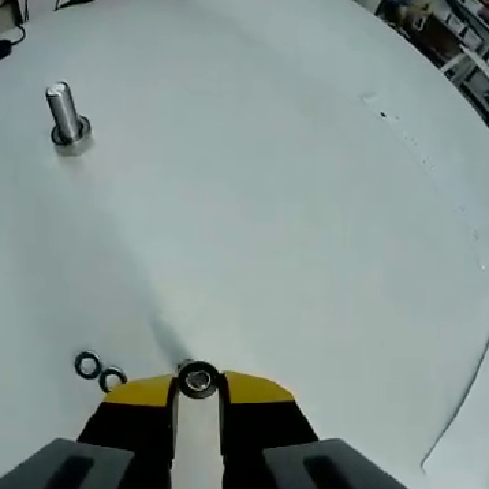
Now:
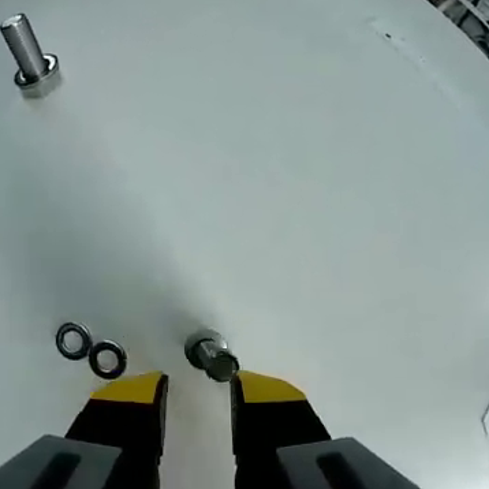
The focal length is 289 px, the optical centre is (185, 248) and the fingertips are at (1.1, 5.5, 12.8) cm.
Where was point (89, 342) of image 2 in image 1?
[100, 367]
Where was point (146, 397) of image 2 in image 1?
[158, 400]
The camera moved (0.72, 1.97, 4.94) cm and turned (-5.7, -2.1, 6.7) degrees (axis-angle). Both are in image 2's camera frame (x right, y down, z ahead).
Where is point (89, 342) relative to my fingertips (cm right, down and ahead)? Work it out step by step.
Same point in image 1: (100, 367)
Lens distortion: noticeable, but triangulation still works here
Without the rotation = (100, 367) rotated by (5.7, 2.1, -6.7) degrees = (126, 342)
Shift in x = 126 - 89 = 37 px
Pixels from centre = 126 - 185 = -59 px
Depth = (focal length * move right - pixels from centre * move ahead) / shift = (289 * 0.72 - (-59) * 4.94) / 37 = (208.08 - (-291.46)) / 37 = 499.54 / 37 = 13.5 cm
Right of the camera ≈ -4.9 cm
Down from the camera ≈ 4.8 cm
From the fingertips = (right, down, depth) - fingertips = (-4.9, 4.8, 13.5) - (1.1, 5.5, 12.8) = (-6.0, -0.7, 0.7) cm
Between the fingers? no
